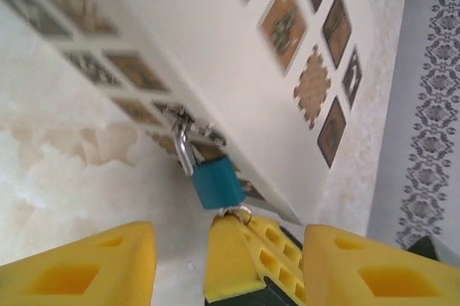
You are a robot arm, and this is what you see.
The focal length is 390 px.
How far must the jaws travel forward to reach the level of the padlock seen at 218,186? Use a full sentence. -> The padlock seen at 218,186 lies ahead of the gripper tips, along the gripper axis, by 86 millimetres.
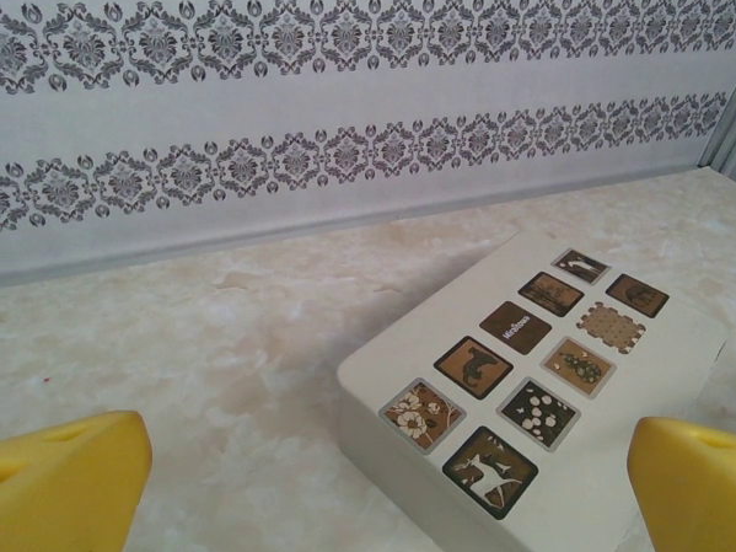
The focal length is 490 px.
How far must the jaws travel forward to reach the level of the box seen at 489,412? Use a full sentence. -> The box seen at 489,412 lies ahead of the gripper tips, along the gripper axis, by 151 millimetres.
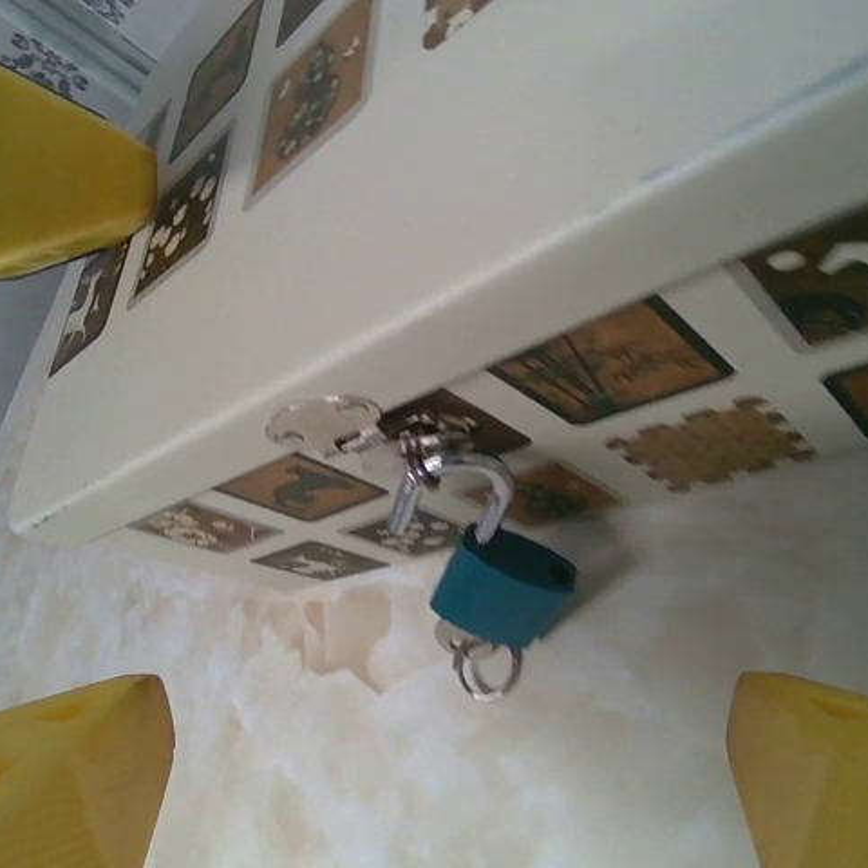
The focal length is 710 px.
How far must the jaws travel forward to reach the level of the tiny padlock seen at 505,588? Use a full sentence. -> The tiny padlock seen at 505,588 lies ahead of the gripper tips, along the gripper axis, by 46 millimetres.
